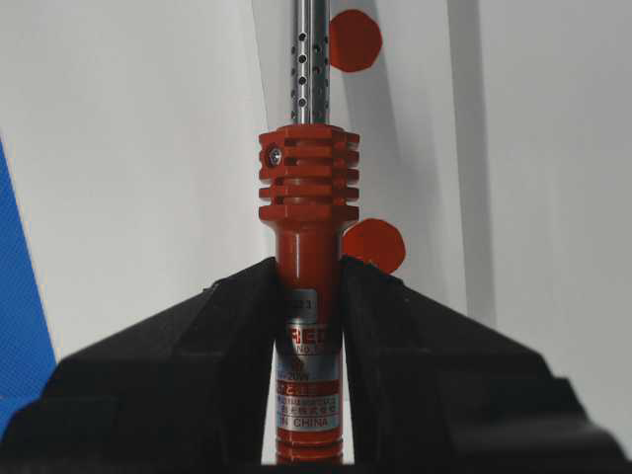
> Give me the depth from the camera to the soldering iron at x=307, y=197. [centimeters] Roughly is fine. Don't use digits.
Fifteen centimetres
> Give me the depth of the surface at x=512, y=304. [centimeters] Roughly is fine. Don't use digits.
Twenty-two centimetres
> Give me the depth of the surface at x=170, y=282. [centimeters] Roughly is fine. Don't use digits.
Twenty-one centimetres
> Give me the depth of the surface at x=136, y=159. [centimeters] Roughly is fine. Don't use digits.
Twenty centimetres
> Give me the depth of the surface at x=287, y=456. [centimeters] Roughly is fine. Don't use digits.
Fifteen centimetres
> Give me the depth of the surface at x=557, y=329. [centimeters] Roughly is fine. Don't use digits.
Twenty-two centimetres
